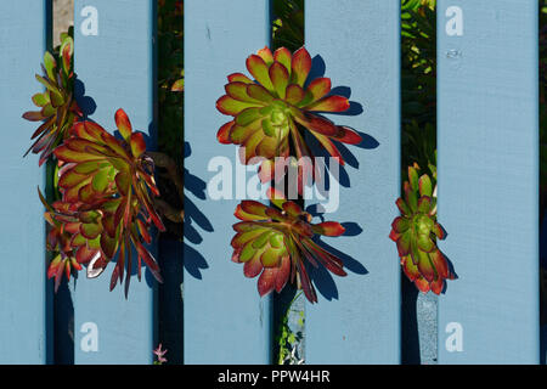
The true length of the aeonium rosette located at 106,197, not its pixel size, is 16 cm.
